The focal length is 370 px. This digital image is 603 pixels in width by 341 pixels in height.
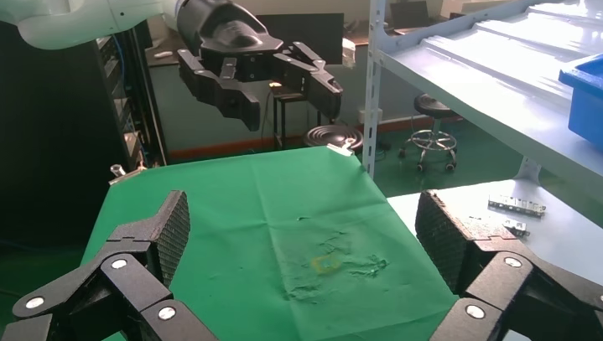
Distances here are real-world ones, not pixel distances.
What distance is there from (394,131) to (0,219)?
98.22 inches

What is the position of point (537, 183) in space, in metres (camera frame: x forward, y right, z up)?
(0.891, 0.559, -0.033)

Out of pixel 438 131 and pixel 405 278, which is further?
pixel 438 131

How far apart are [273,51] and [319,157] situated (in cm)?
55.3

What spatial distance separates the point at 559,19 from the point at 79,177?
1754 millimetres

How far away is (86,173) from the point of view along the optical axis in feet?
5.217

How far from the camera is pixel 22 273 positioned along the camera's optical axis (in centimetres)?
163.0

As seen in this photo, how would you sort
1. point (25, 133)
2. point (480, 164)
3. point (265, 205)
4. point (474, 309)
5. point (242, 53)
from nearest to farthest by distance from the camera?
point (474, 309), point (242, 53), point (265, 205), point (25, 133), point (480, 164)

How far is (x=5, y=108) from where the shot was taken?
1388 millimetres

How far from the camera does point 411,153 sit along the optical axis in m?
2.558

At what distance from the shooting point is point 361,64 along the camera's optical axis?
2.357 m

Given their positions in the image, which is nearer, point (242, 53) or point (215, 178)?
point (242, 53)

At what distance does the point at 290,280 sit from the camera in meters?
0.552

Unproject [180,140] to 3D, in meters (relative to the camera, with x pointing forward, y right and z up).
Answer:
(2.409, -0.807, 0.201)

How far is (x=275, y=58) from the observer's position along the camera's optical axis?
13.42 inches

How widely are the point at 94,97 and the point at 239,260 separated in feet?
3.972

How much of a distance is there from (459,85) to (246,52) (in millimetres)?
384

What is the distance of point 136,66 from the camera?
65.95 inches

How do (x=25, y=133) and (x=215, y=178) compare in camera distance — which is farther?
(x=25, y=133)

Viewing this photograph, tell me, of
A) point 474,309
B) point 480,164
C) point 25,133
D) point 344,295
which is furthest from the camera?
point 480,164

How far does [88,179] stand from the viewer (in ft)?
5.270

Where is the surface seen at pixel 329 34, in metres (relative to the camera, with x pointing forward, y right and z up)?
(2.113, 0.155, 0.773)

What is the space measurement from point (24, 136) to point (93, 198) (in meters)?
0.378
